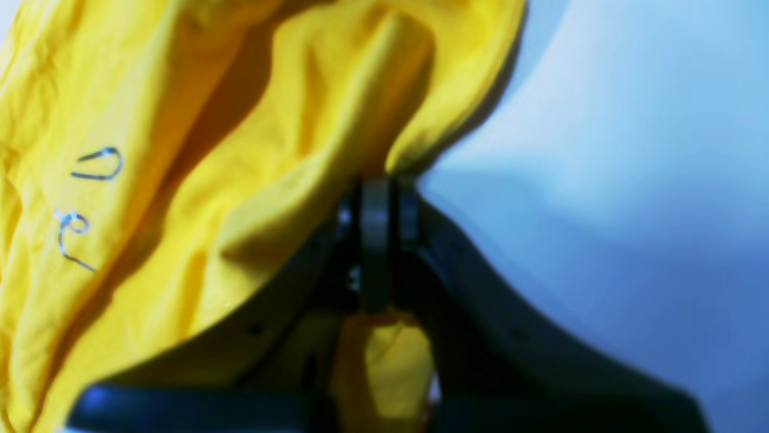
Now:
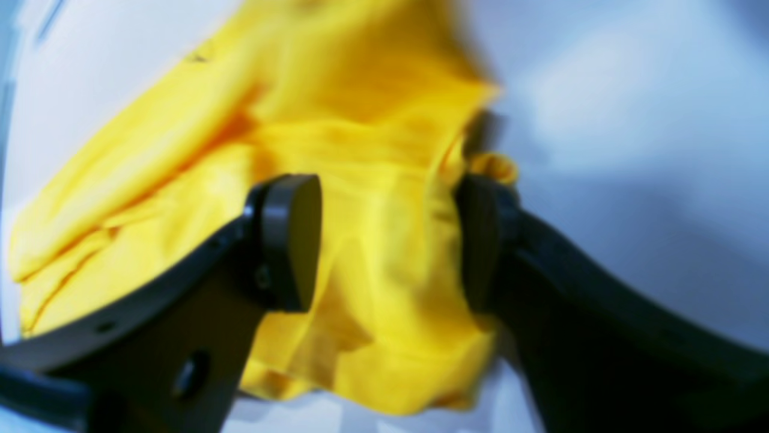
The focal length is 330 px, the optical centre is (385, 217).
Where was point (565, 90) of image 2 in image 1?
[691, 136]
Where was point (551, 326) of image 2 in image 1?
on the gripper
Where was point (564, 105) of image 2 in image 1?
[690, 157]
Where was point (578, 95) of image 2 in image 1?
[710, 145]
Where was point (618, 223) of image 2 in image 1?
[753, 318]
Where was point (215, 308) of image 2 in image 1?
on the gripper
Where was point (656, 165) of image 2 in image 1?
out of view
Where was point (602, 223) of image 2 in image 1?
[732, 315]
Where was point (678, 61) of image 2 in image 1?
out of view
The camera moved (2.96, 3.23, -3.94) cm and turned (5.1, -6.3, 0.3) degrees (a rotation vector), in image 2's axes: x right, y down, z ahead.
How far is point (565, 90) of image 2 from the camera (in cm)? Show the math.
In image 1: (691, 136)
Lens distortion: small
Corrected for the turn = (691, 136) rotated by (-5.1, 6.3, -0.3) degrees = (759, 157)
Shift in x = 759 - 565 = 194 px
Pixels from centre = 759 - 385 = 374 px
Depth = (focal length * move right - pixels from centre * move ahead) / shift = (330 * 2.96 - 374 * (-3.94)) / 194 = (976.8 - (-1473.56)) / 194 = 2450.36 / 194 = 12.6 cm
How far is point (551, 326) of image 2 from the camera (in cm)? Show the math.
In image 1: it moves with the camera, so can't triangulate
Estimated depth ~ 6.7 cm
